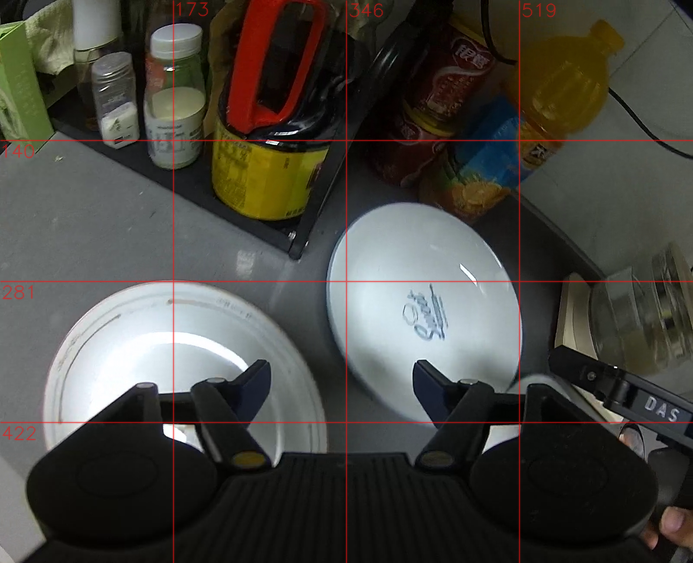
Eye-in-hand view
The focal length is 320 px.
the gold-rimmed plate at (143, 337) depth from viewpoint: 8 in
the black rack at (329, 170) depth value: 7 in
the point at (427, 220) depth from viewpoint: 12 in
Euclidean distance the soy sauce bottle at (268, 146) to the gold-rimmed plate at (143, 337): 6 in
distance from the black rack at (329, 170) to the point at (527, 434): 6 in
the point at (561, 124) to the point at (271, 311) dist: 11 in
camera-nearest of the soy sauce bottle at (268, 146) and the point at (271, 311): the soy sauce bottle at (268, 146)
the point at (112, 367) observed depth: 7 in
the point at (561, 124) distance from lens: 8 in
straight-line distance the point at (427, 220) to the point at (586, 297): 10 in
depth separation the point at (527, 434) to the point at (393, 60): 2 in
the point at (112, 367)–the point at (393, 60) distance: 10 in
